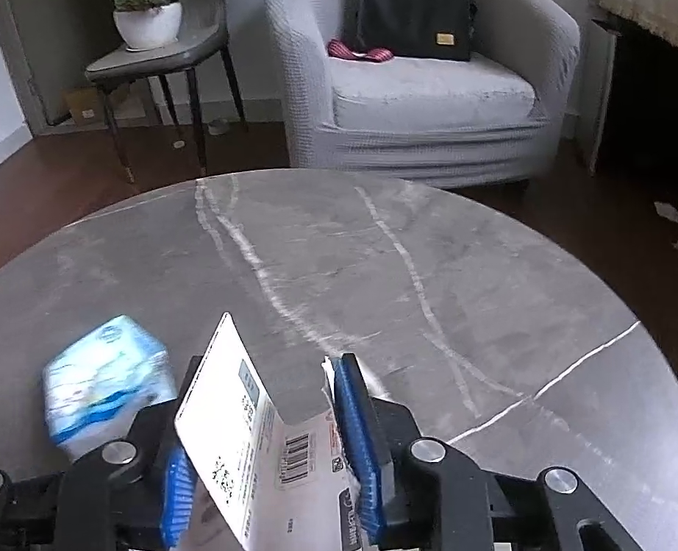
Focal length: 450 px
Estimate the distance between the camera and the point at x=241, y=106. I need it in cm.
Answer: 157.3 centimeters.
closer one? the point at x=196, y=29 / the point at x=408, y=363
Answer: The point at x=408, y=363.
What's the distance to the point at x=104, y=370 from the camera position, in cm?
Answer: 19.5 centimeters.
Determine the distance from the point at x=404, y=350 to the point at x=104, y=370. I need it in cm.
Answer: 14.8 centimeters.
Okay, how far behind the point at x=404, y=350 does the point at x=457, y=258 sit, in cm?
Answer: 4.8 centimeters.
